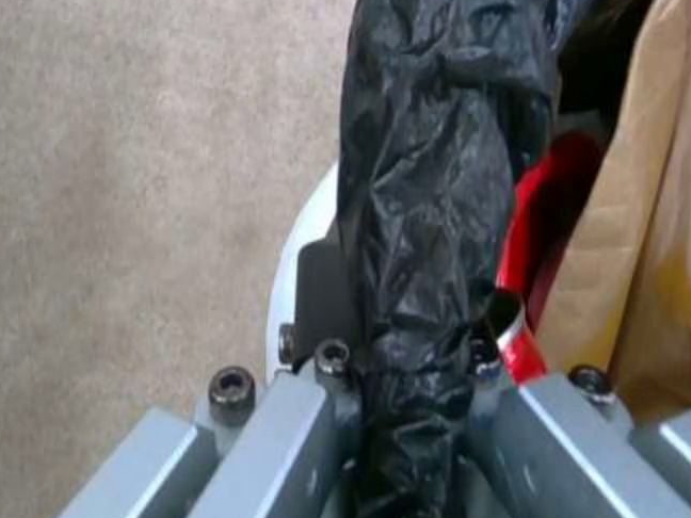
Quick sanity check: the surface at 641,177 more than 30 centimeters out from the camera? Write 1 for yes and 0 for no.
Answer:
0
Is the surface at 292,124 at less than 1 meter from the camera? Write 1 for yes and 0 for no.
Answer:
1
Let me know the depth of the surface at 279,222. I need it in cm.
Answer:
About 57 centimeters from the camera.
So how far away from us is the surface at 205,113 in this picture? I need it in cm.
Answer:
Its depth is about 58 centimeters.
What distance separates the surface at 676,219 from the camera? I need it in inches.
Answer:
Depth: 7 inches.
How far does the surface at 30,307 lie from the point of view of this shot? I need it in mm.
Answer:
The surface at 30,307 sits about 475 millimeters away.
